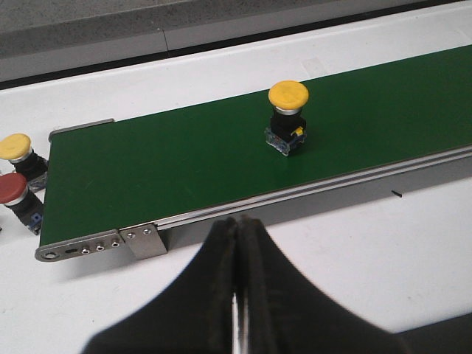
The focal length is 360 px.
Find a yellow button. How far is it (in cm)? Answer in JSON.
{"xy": [287, 95], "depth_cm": 34.0}
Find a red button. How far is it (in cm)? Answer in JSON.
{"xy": [13, 184], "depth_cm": 38.6}
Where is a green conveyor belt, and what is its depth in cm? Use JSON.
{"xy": [151, 167], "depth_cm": 39.4}
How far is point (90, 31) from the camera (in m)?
0.56
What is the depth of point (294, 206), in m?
0.43
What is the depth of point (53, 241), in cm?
34.6
